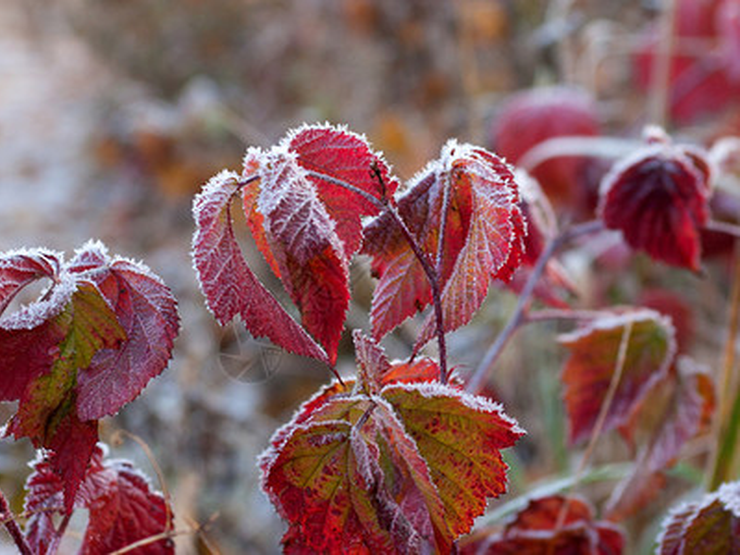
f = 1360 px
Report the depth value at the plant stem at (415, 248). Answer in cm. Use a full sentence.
From the viewpoint of this photo, the plant stem at (415, 248) is 37.2 cm away.
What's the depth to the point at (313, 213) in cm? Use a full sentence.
The range from the camera to the point at (313, 213) is 36.0 cm.
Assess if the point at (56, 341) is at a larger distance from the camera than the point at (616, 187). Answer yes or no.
No.
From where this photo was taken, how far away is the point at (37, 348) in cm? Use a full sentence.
Judging by eye, the point at (37, 348) is 37.8 cm from the camera.
